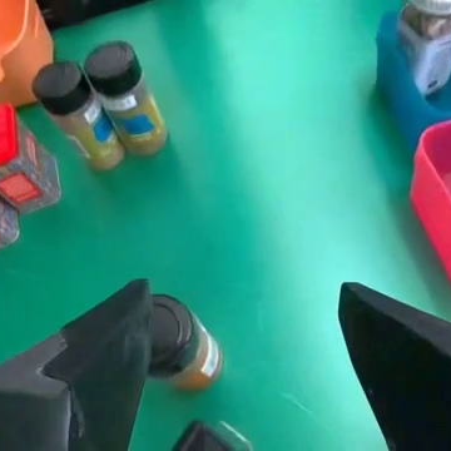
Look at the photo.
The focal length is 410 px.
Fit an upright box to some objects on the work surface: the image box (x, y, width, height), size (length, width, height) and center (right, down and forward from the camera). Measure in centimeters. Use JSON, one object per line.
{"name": "spice jar with black lid", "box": [84, 41, 84, 114], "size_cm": [4.4, 4.1, 10.5], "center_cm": [-8.7, -10.9, 37.7]}

